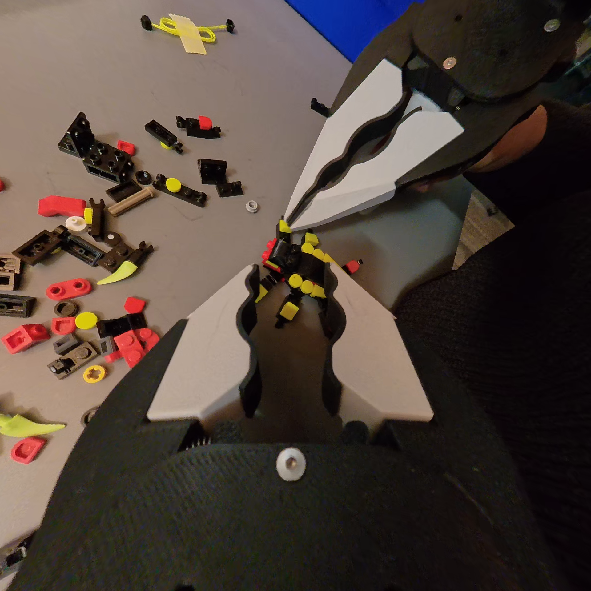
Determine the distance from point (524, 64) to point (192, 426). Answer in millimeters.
201mm.
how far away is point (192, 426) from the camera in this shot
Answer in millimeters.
61mm.
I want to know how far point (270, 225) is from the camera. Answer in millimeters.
173mm.
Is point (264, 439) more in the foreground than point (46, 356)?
No.
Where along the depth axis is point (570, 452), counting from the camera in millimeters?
102mm.
